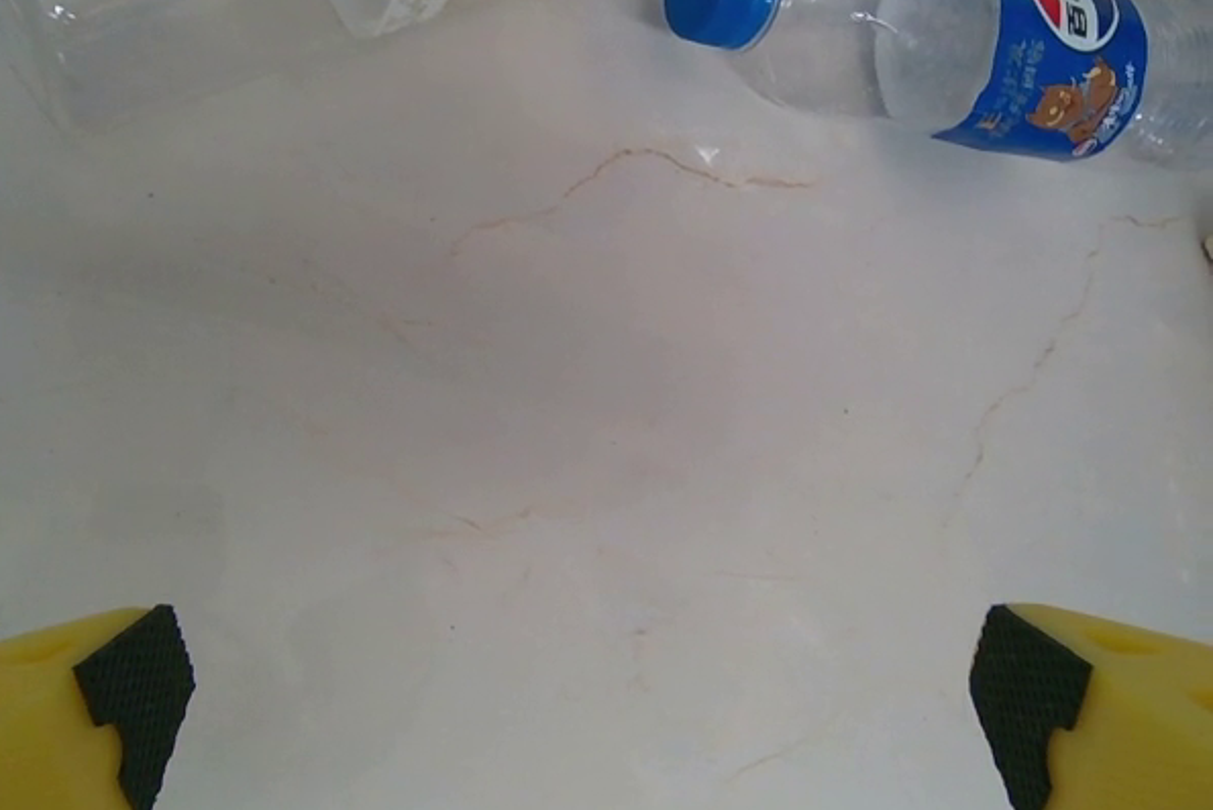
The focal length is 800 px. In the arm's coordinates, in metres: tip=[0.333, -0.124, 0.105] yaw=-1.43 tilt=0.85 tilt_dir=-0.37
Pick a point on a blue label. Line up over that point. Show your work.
Blue label: at (1061, 94)
Where the gripper would land: (373, 613)
Error right in the image ≈ 0.198 m
Error up in the image ≈ 0.151 m
Image right, in the arm's axes = (cos(yaw), sin(yaw)) = (cos(-1.43), sin(-1.43)) = (0.140, -0.990)
Image up, in the arm's axes = (-sin(yaw), cos(yaw)) = (0.990, 0.140)
Move = error right · image right + error up · image up = 0.198 · (0.140, -0.990) + 0.151 · (0.990, 0.140) = (0.177, -0.175) m
New position = tip + move = (0.333, -0.124) + (0.177, -0.175) = (0.510, -0.299) m
Length of the move = √(0.177² + (-0.175)²) = 0.249 m
Lined up to begin with (within 0.02 m)? 0.249 ≥ 0.02, so no
